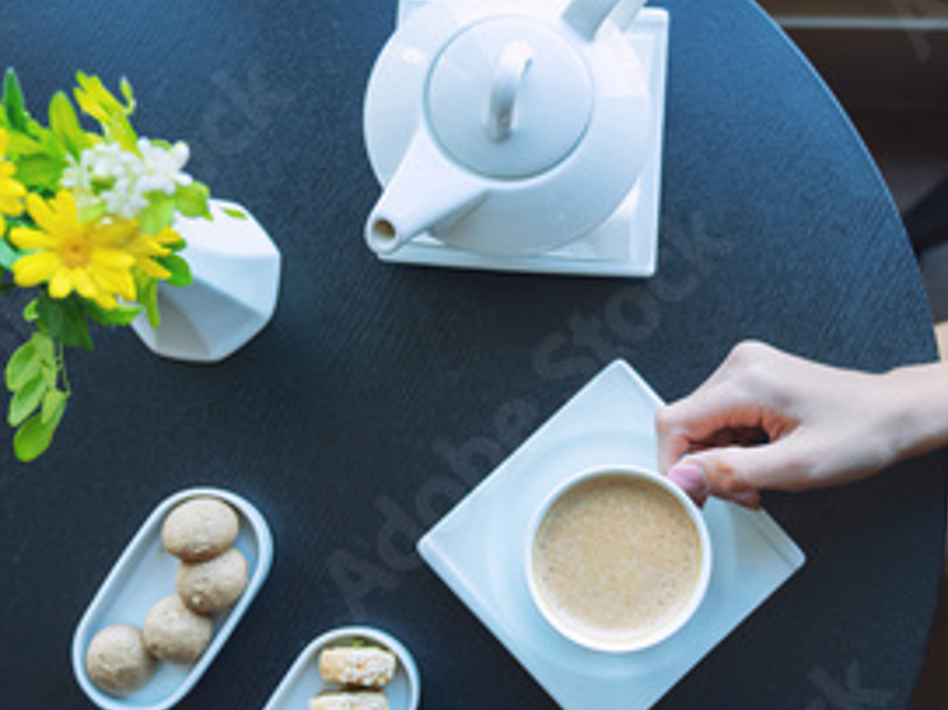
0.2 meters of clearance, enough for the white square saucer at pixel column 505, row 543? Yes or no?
Yes.

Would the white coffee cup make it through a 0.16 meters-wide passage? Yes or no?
Yes.

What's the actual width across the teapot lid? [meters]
0.077

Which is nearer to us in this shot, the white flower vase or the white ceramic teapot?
white ceramic teapot

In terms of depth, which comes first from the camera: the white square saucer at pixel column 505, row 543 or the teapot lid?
teapot lid

